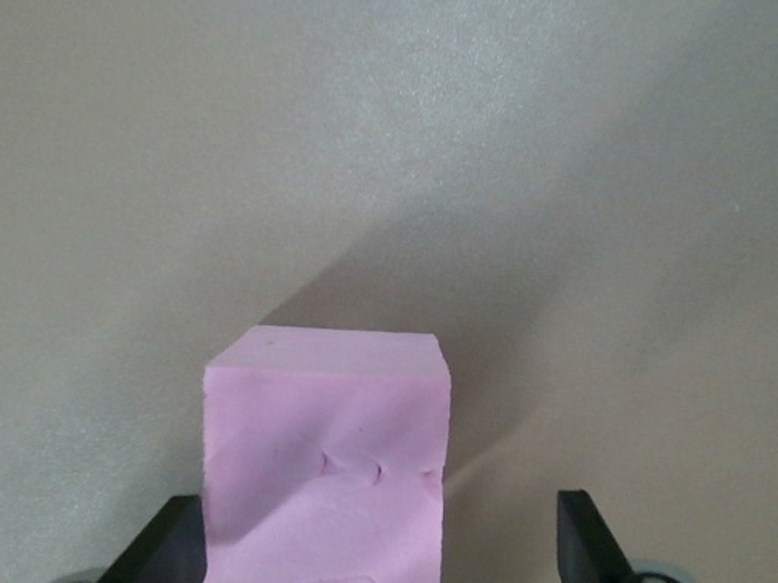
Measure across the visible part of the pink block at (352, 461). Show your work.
Physical size ≈ 6.0 cm
Edge pixels: (205, 458), (443, 463)
Apparent size = √((443 − 205)² + (463 − 458)²) = 238 px
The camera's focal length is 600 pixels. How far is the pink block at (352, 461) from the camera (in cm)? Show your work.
Distance from the camera = focal length × physical size ÷ apparent size = 600 × 6.0 ÷ 238 = 15.1 cm
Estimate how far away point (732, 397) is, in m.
0.213
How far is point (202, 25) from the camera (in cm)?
18.9
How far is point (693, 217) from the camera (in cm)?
20.5
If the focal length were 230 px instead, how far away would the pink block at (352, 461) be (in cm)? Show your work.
Distance from the camera = focal length × physical size ÷ apparent size = 230 × 6.0 ÷ 238 = 5.8 cm
